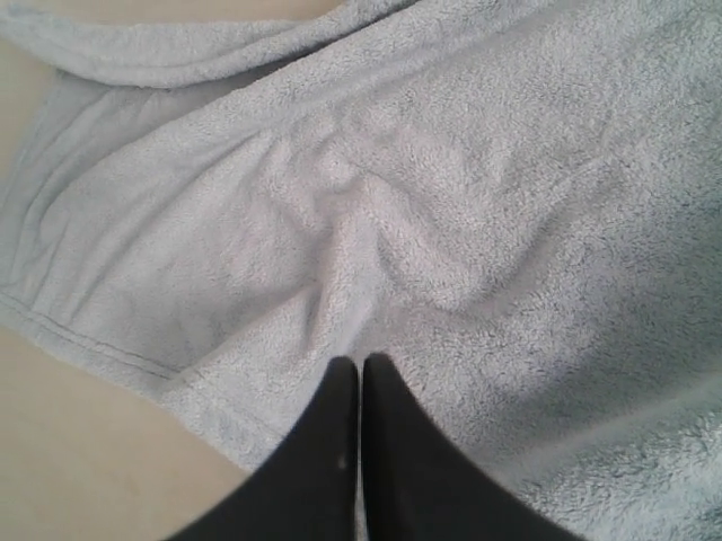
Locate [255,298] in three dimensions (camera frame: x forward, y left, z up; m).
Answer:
(0.317, 0.059, -0.030)

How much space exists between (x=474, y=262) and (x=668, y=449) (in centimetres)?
10.4

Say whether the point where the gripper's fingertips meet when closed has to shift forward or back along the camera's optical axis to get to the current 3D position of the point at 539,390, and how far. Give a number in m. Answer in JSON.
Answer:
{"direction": "forward", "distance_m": 0.105}

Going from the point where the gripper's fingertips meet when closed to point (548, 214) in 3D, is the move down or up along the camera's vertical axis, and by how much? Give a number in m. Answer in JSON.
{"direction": "up", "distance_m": 0.046}

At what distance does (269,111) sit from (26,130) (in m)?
0.277

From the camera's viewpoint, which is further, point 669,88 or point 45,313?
point 45,313

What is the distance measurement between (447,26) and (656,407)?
21.6 centimetres

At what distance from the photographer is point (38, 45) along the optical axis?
514 millimetres

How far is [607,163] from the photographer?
24.0 centimetres

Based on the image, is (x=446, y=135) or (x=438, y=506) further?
(x=446, y=135)

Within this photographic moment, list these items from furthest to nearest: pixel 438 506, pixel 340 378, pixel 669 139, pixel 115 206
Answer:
1. pixel 115 206
2. pixel 669 139
3. pixel 340 378
4. pixel 438 506

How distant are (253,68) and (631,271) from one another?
0.902ft

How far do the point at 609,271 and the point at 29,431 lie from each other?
385mm

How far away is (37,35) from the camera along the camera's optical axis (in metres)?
0.517

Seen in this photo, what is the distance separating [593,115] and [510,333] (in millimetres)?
104

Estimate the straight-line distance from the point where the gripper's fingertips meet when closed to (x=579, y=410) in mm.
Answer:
133

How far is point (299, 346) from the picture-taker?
0.944ft

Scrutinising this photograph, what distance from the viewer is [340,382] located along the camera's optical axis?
0.332 ft

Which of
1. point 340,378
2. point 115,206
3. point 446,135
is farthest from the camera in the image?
point 115,206

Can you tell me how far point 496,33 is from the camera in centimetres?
29.0

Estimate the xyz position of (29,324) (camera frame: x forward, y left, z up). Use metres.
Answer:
(0.408, 0.239, -0.057)

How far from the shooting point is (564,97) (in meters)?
0.260

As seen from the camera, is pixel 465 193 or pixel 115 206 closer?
pixel 465 193

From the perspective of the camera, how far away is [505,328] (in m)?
0.239

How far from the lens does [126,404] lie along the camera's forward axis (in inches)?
13.74

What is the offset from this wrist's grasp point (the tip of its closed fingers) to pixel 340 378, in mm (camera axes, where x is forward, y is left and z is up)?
(-17, 3, 7)

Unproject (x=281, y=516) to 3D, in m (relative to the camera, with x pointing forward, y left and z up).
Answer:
(0.062, 0.009, -0.030)
